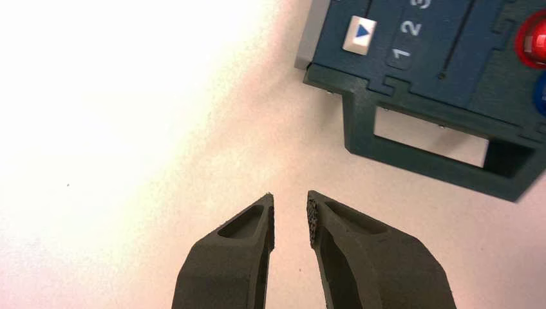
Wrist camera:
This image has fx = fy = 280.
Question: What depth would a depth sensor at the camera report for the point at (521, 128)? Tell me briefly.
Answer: The point at (521, 128) sits about 170 mm away.

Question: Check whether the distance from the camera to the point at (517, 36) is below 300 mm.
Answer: yes

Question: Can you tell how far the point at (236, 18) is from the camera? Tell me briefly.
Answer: Approximately 249 mm.

